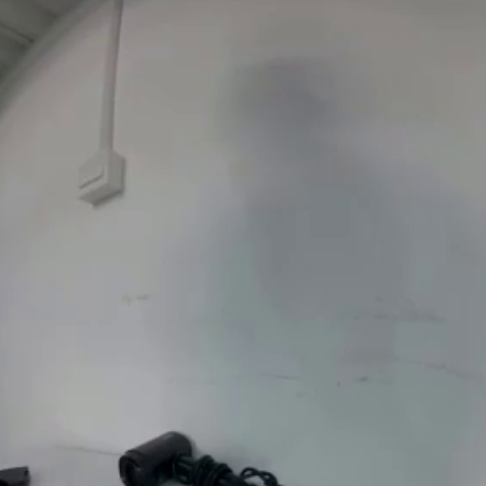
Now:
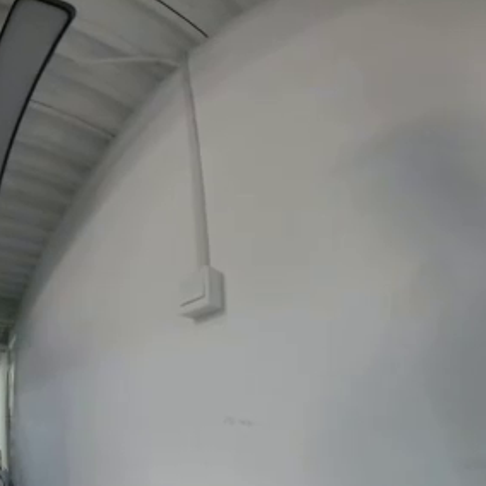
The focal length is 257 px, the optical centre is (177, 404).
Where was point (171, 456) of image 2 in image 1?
[74, 347]
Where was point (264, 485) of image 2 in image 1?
[162, 355]
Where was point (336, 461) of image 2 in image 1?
[227, 319]
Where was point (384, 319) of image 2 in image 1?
[271, 188]
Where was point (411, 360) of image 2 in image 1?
[295, 222]
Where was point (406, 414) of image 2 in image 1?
[291, 269]
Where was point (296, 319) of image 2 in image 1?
[191, 193]
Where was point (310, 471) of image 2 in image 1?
[204, 333]
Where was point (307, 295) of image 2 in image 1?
[202, 171]
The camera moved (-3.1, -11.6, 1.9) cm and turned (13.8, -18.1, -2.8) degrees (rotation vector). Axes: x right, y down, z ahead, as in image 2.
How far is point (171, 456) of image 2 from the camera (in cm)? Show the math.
Match in image 1: (74, 347)
Lens distortion: too large to triangulate
Depth ≈ 60.9 cm
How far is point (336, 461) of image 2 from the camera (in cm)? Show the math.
Match in image 1: (227, 319)
Lens distortion: too large to triangulate
Depth ≈ 33.5 cm
